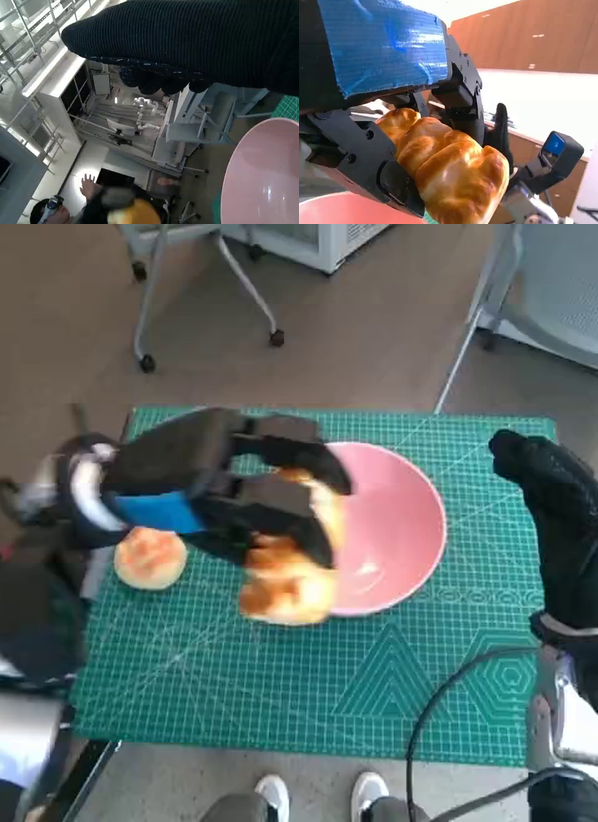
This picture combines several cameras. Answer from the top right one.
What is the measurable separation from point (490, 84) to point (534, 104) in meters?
0.688

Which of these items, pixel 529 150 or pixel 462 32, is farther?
pixel 462 32

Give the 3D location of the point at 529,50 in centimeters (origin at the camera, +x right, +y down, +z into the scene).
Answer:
(87.5, -66.6, 206.6)

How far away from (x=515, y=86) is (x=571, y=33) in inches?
28.28

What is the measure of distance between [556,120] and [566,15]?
1.022 metres

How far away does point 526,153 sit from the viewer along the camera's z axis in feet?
5.989

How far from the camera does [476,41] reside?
2.750 meters

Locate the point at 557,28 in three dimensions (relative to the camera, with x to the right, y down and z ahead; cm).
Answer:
(107.1, -81.9, 186.2)

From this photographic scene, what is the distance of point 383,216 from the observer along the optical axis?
31.8 cm

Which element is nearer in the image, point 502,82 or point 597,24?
point 597,24

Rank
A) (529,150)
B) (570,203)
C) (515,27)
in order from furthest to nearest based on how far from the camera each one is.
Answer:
(515,27)
(529,150)
(570,203)

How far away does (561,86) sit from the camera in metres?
1.778

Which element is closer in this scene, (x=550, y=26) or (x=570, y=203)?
(x=570, y=203)

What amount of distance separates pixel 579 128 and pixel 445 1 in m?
3.191

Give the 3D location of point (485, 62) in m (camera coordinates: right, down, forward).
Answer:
(0.489, -0.655, 2.551)

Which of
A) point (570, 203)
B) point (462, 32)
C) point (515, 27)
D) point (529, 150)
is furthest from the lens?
point (462, 32)

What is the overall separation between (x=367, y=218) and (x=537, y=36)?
7.349 feet

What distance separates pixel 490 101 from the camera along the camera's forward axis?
2480mm

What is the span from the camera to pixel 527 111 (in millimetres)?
2024

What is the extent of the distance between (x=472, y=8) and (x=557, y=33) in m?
1.852

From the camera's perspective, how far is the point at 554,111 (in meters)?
1.801

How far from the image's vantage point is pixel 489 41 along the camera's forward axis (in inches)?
100.02

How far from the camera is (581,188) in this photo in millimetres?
1382
